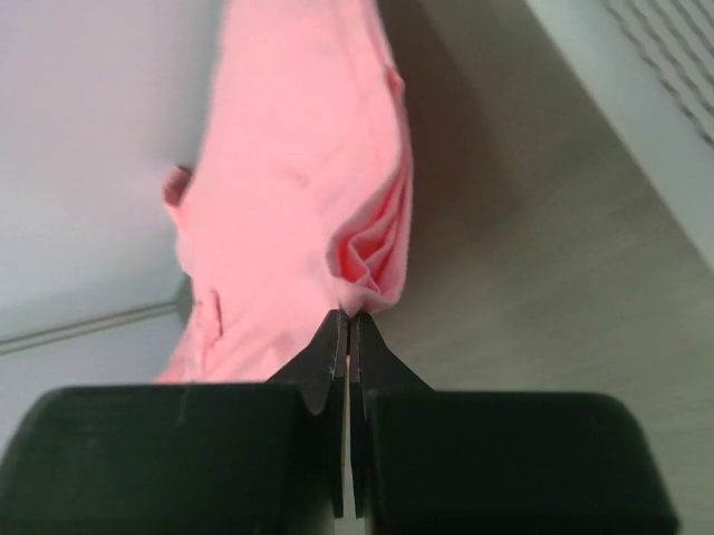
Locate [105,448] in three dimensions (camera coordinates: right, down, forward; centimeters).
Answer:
(-1.9, 1.3, 3.2)

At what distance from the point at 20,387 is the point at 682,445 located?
97.2 centimetres

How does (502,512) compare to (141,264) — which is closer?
(502,512)

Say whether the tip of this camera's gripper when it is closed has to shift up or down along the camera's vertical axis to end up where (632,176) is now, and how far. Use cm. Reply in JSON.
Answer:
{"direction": "up", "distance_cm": 6.7}

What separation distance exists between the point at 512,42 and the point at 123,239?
1.959 ft

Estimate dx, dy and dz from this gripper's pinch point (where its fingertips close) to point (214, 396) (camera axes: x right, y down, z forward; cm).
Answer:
(-0.9, -0.8, -11.5)

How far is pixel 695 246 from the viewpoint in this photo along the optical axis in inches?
8.60

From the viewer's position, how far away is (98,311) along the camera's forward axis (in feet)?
2.839

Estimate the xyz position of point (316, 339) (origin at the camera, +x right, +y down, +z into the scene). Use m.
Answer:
(-0.011, 0.018, 0.111)

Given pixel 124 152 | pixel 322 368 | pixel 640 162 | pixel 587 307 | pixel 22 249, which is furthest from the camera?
pixel 22 249

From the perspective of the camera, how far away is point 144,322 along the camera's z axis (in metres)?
0.942

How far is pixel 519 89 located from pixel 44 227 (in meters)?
0.573

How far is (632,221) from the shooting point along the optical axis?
0.783 ft

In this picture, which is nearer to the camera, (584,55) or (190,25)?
(584,55)

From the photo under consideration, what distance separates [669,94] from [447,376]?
0.247m

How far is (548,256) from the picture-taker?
0.280m

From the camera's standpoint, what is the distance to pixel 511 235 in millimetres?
297

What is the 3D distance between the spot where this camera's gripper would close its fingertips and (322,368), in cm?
5.9

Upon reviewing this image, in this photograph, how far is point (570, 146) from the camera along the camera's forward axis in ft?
0.841

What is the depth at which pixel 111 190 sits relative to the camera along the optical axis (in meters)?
0.531

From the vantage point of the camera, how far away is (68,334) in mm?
853

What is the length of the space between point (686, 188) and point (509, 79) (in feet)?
0.400

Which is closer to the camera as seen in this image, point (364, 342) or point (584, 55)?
point (364, 342)

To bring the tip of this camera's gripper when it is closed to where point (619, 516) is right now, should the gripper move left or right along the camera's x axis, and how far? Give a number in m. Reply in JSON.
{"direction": "right", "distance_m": 0.020}

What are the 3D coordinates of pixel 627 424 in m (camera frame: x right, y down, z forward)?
(0.021, 0.012, 0.033)

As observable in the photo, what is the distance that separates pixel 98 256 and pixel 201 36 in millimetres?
429

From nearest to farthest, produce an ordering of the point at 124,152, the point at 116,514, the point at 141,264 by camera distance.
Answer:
the point at 116,514
the point at 124,152
the point at 141,264
